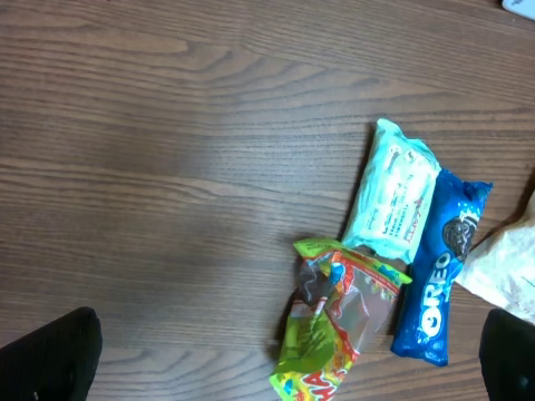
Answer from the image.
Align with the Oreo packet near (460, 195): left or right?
Right for the Oreo packet near (460, 195).
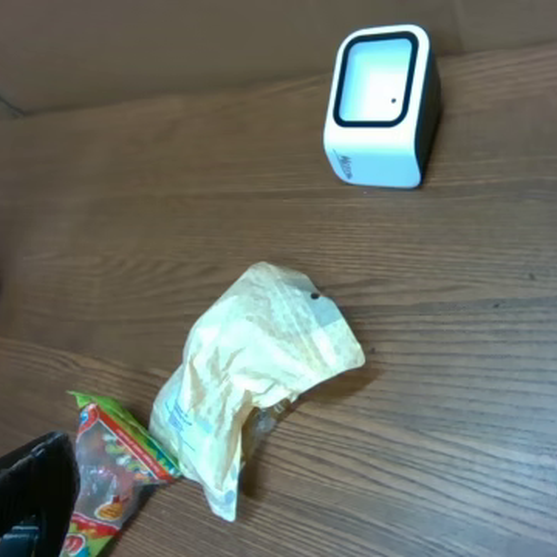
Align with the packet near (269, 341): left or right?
Left for the packet near (269, 341).
